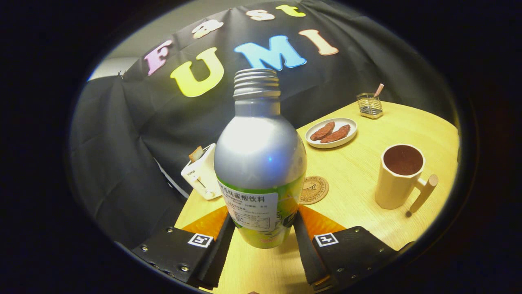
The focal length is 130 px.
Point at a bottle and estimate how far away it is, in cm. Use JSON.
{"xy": [259, 156], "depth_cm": 6.9}
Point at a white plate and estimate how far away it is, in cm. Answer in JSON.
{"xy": [341, 121], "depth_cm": 50.1}
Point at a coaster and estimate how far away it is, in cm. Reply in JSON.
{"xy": [316, 186], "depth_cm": 28.5}
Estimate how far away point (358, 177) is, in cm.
24.7
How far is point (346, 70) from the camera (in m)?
0.568
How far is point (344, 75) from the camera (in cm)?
59.1
